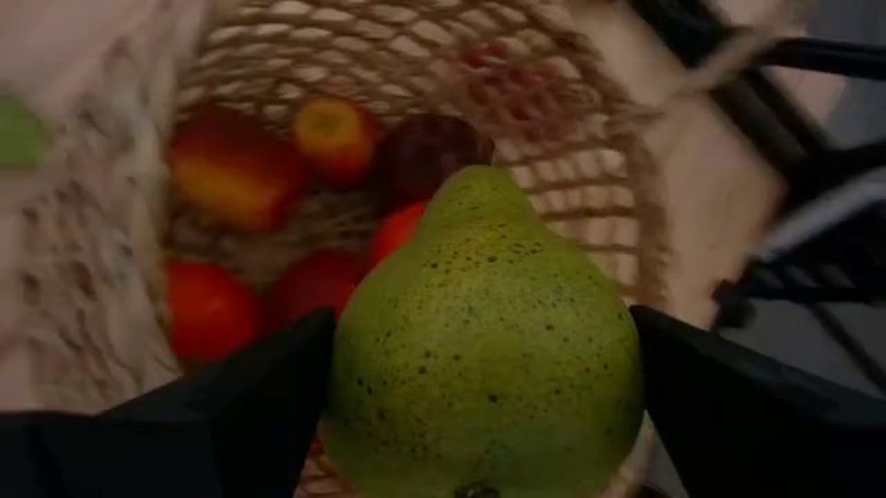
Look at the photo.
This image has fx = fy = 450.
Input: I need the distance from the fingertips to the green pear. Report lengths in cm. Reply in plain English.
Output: Straight-line range from the fingertips to the green pear: 3 cm.
